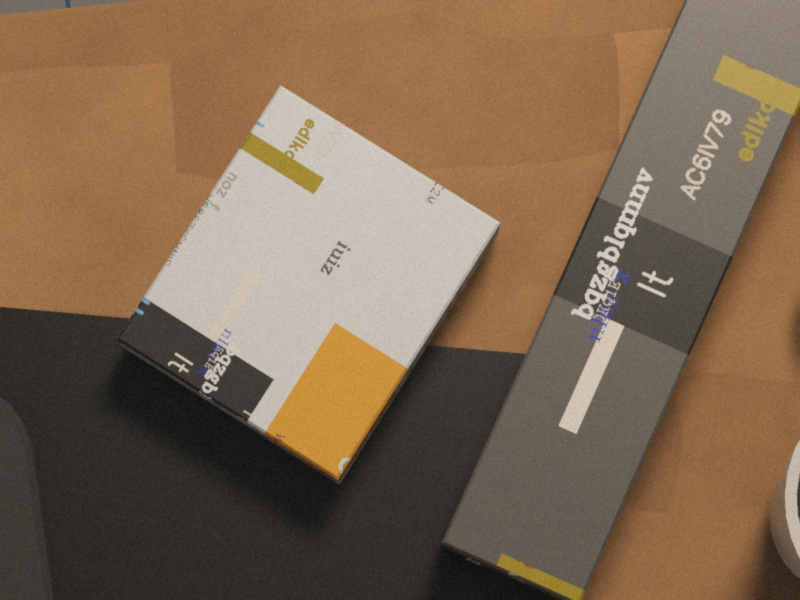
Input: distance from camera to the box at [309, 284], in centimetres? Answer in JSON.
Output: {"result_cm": 84.7}
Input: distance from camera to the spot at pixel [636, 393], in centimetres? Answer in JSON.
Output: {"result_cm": 83.2}
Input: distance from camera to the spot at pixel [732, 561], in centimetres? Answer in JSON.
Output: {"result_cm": 86.7}
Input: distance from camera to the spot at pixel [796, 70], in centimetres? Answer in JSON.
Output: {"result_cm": 84.2}
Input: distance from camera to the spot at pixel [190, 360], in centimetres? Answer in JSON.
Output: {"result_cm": 84.5}
